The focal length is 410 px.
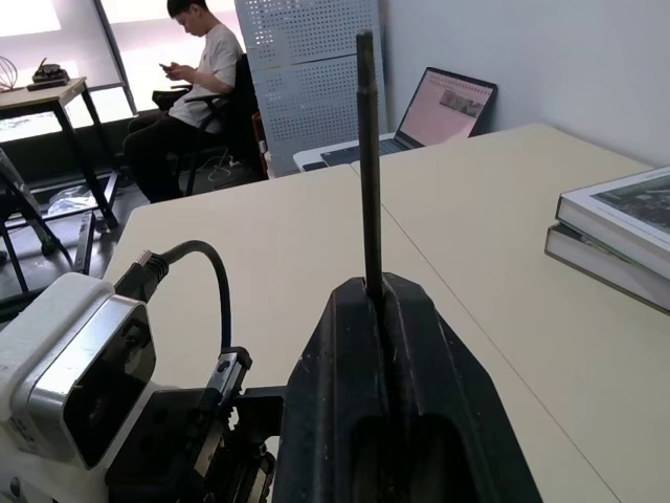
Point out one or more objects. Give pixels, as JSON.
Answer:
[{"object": "seated person", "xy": [197, 90]}]

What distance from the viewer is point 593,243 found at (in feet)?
1.320

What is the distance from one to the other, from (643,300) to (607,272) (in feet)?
0.123

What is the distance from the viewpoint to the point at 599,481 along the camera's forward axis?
0.832 ft

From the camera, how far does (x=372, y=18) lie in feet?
4.389

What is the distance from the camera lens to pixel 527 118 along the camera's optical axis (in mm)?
823

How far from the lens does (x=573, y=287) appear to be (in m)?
0.404

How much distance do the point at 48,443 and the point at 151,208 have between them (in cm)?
65.7

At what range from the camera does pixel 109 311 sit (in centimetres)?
12.1

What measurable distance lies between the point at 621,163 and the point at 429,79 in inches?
24.54

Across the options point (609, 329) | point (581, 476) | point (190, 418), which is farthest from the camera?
point (609, 329)

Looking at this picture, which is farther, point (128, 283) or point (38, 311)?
point (128, 283)

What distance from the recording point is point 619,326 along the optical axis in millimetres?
355

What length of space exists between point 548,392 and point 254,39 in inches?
54.99

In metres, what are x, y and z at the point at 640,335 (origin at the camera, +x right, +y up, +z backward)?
(0.260, -0.071, -0.344)

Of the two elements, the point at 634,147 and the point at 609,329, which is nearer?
the point at 609,329

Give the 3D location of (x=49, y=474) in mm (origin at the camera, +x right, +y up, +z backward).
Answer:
(-80, -64, -116)

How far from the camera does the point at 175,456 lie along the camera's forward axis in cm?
13.1
